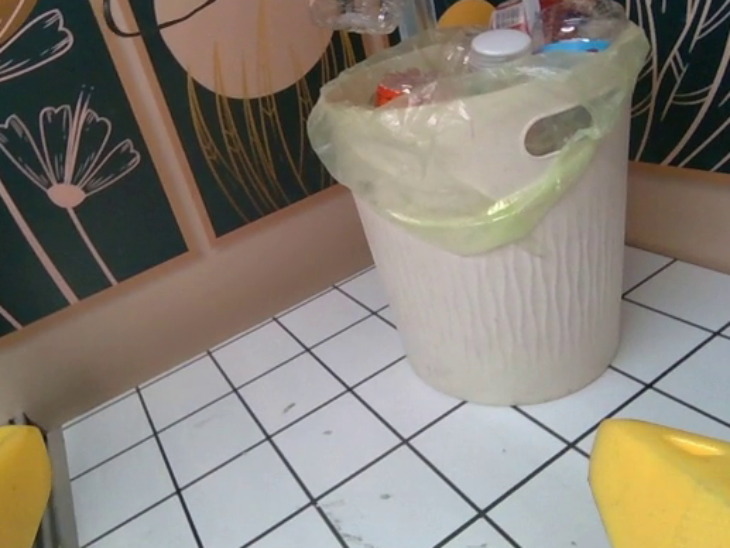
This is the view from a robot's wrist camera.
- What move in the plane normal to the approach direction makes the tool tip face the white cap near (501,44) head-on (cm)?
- 12.7 cm right and 2.9 cm up
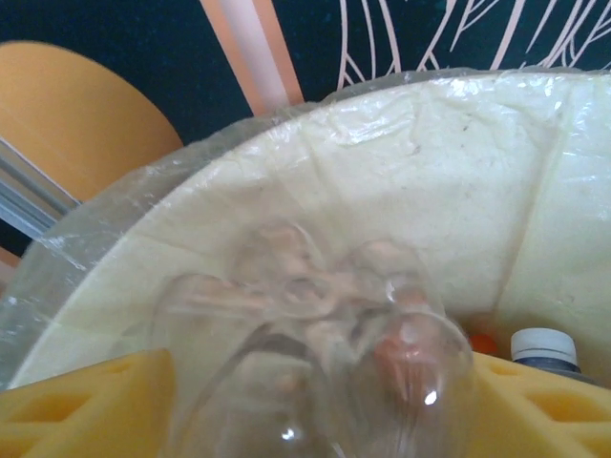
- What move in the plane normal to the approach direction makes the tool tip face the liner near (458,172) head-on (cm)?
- 6.6 cm right and 2.2 cm up
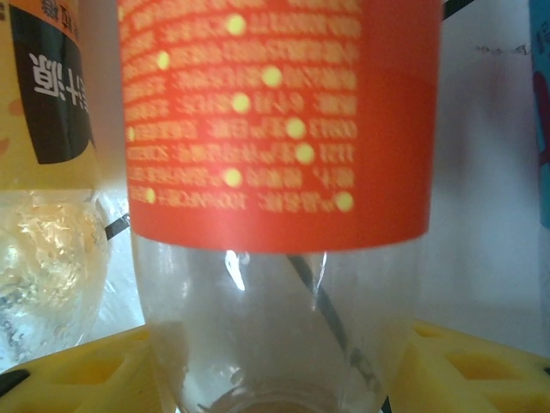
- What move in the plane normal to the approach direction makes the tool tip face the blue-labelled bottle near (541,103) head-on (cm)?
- 6.8 cm right and 5.8 cm up
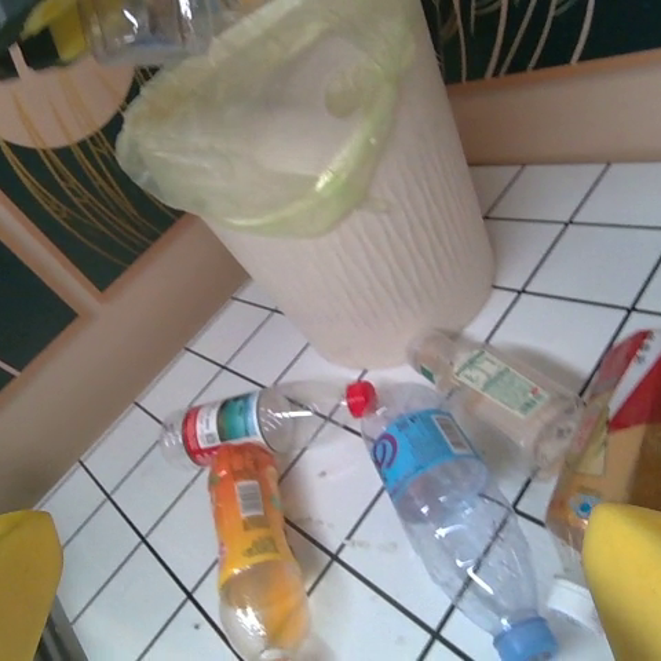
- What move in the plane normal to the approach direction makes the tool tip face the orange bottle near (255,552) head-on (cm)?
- 4.1 cm left and 24.5 cm down
